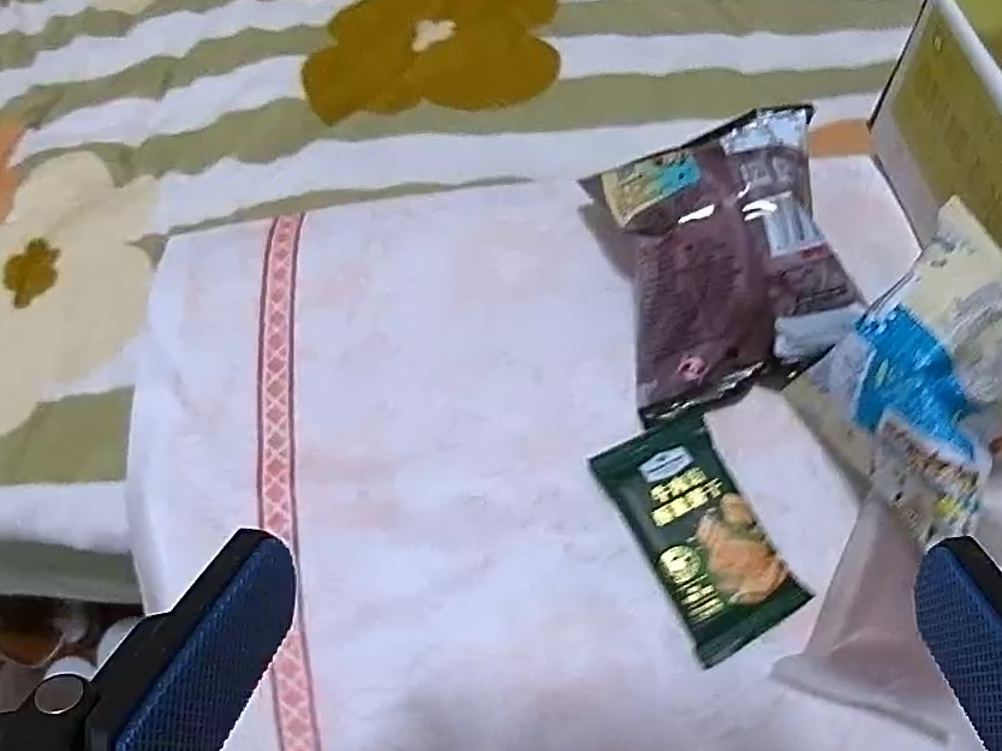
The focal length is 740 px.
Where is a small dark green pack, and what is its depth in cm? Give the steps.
Pixel: (711, 556)
Opposite edges: (650, 563), (749, 506)
Size in pixels = √((749 − 650)² + (563 − 506)²) = 114 px
Actual size ≈ 4.7 cm
Depth = focal length × actual size / size in pixels = 740 × 4.7 / 114 = 30.5 cm
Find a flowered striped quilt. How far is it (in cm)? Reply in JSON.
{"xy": [17, 78], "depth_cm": 63.9}
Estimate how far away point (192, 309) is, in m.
0.326
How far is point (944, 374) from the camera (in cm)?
25.6
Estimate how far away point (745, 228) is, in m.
0.306
